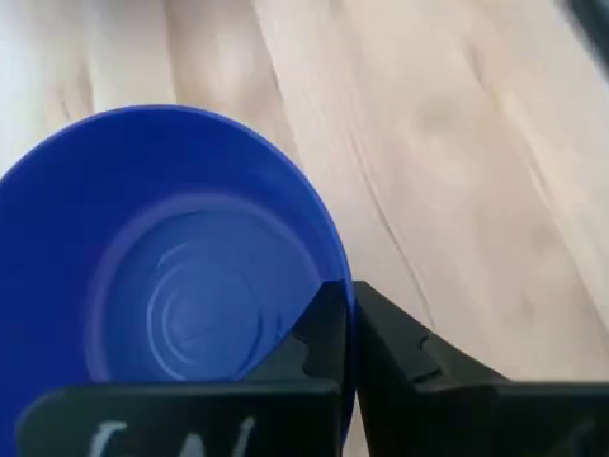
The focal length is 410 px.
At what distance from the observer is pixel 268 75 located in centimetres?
19.5

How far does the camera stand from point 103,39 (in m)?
0.210

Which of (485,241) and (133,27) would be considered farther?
(133,27)

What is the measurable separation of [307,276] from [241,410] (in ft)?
0.315

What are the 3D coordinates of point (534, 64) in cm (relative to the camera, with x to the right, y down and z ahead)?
(10.6, -7.6, 18.7)

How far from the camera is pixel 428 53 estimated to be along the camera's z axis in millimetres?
192

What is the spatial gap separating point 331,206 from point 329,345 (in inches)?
4.19

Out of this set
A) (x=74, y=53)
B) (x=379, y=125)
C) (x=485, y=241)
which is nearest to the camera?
(x=485, y=241)

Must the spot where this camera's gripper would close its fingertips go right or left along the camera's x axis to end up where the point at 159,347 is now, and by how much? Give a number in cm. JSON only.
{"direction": "left", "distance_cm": 5.9}

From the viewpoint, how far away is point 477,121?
0.588 feet

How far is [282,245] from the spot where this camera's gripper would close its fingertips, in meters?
0.034

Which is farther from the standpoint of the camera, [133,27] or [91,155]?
[133,27]

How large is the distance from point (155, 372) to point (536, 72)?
0.658ft

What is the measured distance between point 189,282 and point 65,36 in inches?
6.47

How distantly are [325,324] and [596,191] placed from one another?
0.149 m

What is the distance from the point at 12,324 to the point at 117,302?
29 mm

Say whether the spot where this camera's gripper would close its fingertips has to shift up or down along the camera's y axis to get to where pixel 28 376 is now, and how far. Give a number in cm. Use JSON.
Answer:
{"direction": "down", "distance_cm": 2.2}

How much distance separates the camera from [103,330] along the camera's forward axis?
135 mm

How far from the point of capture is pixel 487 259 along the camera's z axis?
6.30 inches

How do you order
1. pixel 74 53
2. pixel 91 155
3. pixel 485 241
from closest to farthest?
pixel 91 155, pixel 485 241, pixel 74 53

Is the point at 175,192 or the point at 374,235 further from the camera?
the point at 374,235

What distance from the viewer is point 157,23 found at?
21.1cm

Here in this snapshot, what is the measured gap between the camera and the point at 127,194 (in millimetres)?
131

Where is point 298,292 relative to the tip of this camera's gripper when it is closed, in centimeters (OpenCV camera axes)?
(-1.4, 0.0, 2.2)

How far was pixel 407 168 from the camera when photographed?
17.5 cm

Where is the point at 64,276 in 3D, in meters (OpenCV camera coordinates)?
(-0.075, 0.015, 0.129)

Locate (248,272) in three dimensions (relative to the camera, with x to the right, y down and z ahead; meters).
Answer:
(-0.018, 0.014, 0.134)
